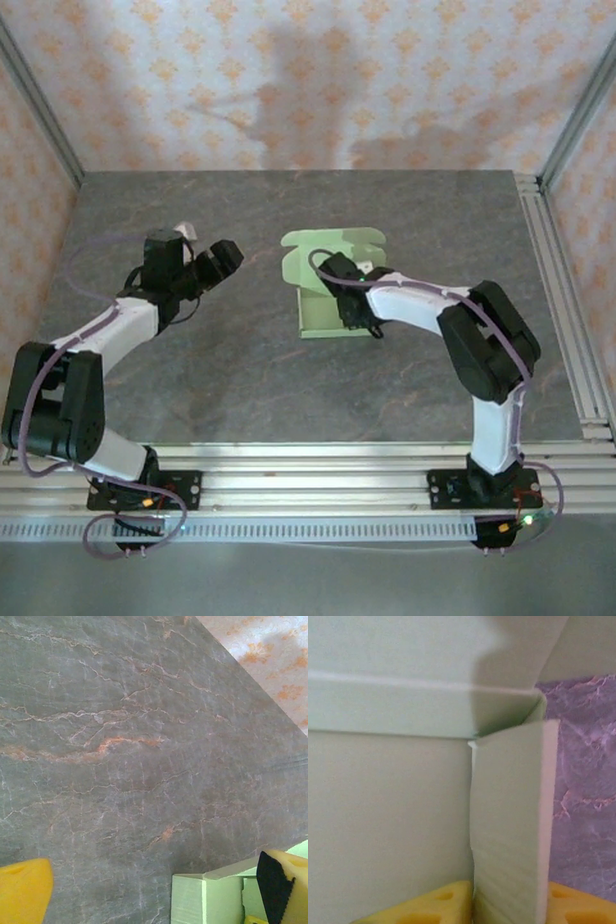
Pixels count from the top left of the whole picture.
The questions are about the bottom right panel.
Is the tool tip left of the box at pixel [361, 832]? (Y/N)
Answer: N.
